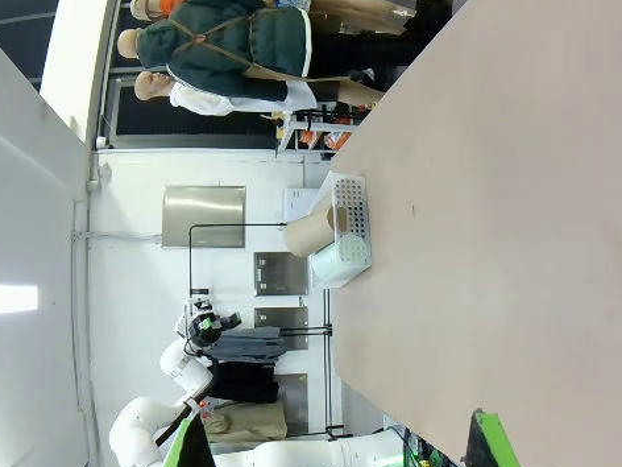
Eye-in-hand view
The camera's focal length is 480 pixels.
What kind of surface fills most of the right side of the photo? It is a plain, smooth tan tabletop.
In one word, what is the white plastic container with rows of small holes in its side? Basket
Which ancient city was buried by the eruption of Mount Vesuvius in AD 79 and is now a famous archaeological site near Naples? The city was Pompeii.
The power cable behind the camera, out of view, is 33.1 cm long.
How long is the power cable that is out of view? 33.1 cm
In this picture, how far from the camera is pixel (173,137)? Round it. ~4.3 metres
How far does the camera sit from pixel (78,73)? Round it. ~3.9 metres
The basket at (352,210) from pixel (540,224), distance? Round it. ~0.6 metres
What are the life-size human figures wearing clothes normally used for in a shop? Displaying clothing
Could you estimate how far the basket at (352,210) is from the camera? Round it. ~0.9 metres
